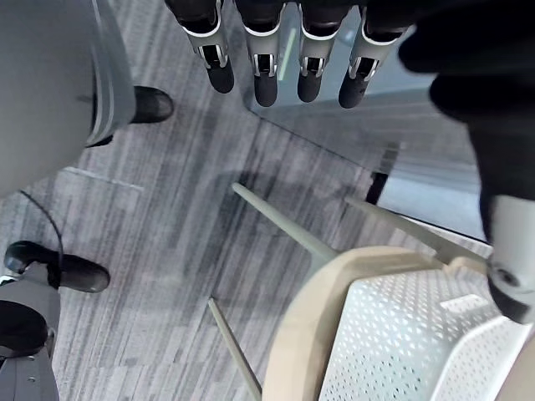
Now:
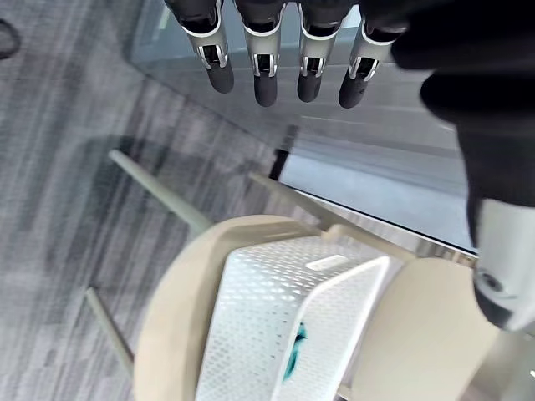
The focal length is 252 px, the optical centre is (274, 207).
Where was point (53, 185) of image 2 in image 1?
[192, 212]
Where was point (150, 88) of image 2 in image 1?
[263, 129]
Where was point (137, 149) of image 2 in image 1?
[252, 181]
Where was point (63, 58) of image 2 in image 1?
[202, 112]
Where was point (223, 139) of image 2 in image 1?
[322, 166]
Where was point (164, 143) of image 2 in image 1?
[272, 174]
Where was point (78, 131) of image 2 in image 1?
[211, 169]
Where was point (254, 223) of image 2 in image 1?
[373, 254]
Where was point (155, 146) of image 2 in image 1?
[266, 178]
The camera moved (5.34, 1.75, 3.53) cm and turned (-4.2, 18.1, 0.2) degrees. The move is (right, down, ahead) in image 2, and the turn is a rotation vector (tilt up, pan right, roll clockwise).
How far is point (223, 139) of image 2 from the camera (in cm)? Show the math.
In image 1: (322, 166)
Lens distortion: small
Without the rotation = (322, 166) rotated by (4.2, -18.1, -0.2) degrees = (242, 147)
Shift in x = 242 − 223 = 19 px
Pixels from centre = 242 − 274 = -32 px
Depth = (focal length × move right − pixels from centre × move ahead) ÷ shift = (252 × 5.34 − (-32) × 3.53) ÷ 19 = (1345.68 − (-112.96)) ÷ 19 = 1458.64 ÷ 19 = 76.8 cm
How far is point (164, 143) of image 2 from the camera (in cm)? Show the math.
In image 1: (272, 174)
Lens distortion: small
Without the rotation = (272, 174) rotated by (4.2, -18.1, -0.2) degrees = (189, 153)
Shift in x = 189 − 164 = 25 px
Pixels from centre = 189 − 274 = -85 px
Depth = (focal length × move right − pixels from centre × move ahead) ÷ shift = (252 × 5.34 − (-85) × 3.53) ÷ 25 = (1345.68 − (-300.05)) ÷ 25 = 1645.73 ÷ 25 = 65.8 cm
